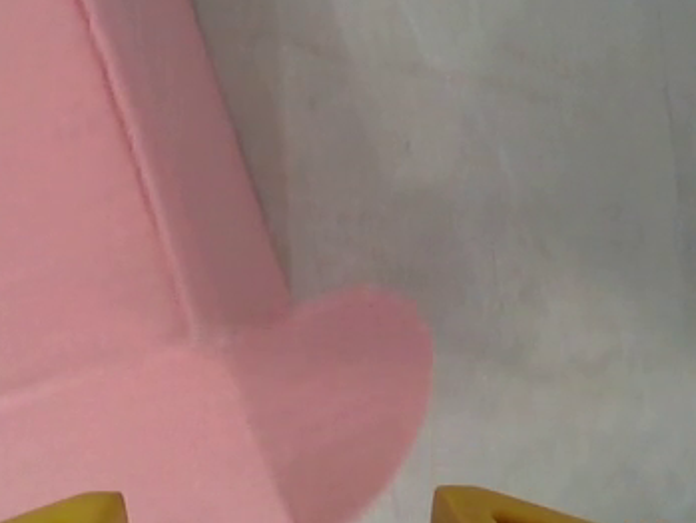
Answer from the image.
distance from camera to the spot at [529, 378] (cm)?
15 cm
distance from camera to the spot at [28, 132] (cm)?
13 cm
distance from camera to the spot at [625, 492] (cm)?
15 cm
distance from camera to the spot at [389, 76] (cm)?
15 cm
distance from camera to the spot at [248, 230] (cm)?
15 cm
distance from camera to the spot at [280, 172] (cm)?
16 cm
